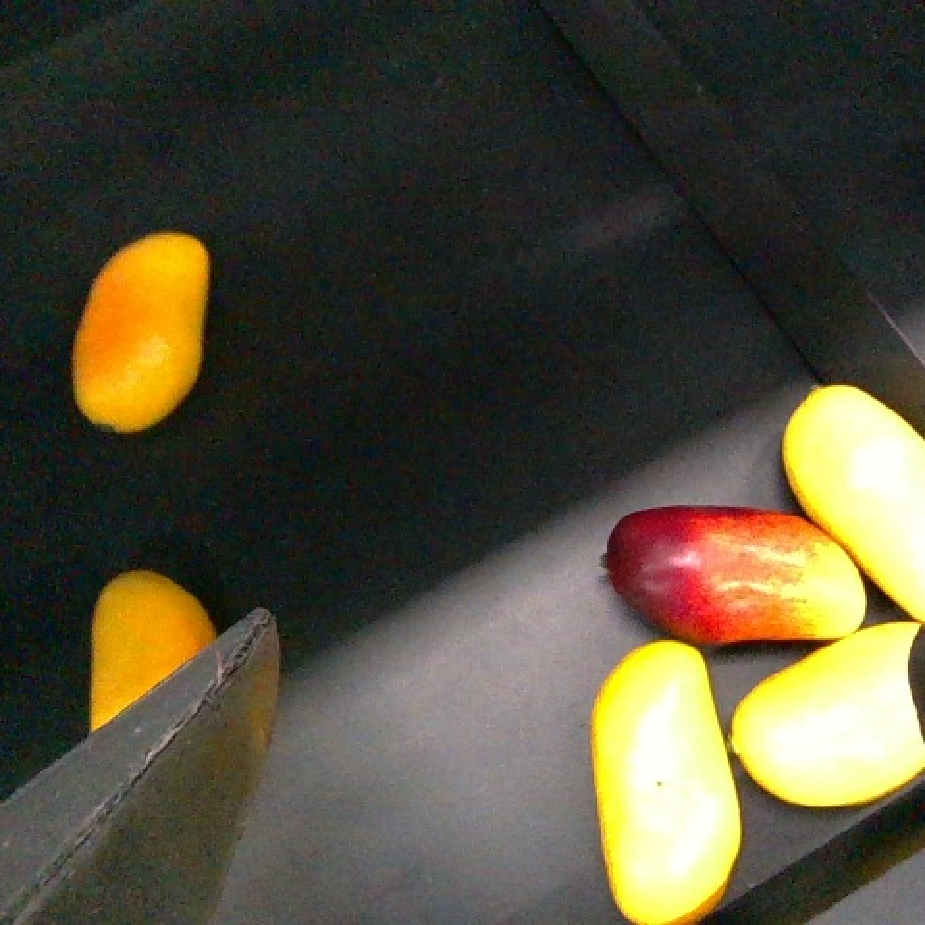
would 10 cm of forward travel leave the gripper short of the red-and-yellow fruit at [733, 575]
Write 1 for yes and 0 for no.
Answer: 1
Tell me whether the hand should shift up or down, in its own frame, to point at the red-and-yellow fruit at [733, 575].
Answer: Down.
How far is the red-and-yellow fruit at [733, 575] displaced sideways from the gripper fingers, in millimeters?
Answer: Right by 77 mm.
